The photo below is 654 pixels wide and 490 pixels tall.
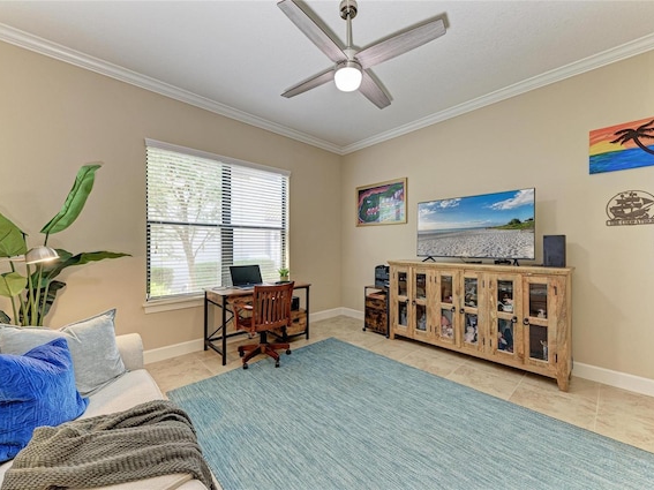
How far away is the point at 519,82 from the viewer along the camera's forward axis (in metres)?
2.88

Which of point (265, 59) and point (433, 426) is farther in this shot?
point (265, 59)

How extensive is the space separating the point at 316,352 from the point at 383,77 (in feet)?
9.85

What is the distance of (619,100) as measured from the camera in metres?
2.43

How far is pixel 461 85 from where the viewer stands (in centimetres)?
294

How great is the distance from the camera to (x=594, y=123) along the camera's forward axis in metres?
2.54

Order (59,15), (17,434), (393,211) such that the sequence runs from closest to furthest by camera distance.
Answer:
(17,434) < (59,15) < (393,211)

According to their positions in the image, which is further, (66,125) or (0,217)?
(66,125)

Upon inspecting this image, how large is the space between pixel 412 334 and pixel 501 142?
243cm

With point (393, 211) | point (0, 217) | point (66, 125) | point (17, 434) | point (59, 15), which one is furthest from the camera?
point (393, 211)

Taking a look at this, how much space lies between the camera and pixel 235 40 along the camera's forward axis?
2.28 meters

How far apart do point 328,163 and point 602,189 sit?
3.38 meters

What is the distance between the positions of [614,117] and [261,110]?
352 cm

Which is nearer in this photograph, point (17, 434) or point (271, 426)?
point (17, 434)

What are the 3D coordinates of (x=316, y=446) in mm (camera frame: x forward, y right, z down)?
(1726, -63, 1251)

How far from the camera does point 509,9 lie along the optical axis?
197 centimetres

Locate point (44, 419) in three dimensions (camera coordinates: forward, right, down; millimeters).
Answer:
(1172, -1189, 734)

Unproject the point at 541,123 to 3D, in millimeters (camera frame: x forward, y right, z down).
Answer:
(2829, 2178, -1228)

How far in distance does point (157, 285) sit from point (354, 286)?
2846 mm

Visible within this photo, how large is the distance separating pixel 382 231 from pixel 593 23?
2.87m

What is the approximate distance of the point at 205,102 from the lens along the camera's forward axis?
126 inches

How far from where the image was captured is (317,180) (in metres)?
4.49

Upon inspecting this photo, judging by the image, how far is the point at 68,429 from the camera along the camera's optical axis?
1.04 meters
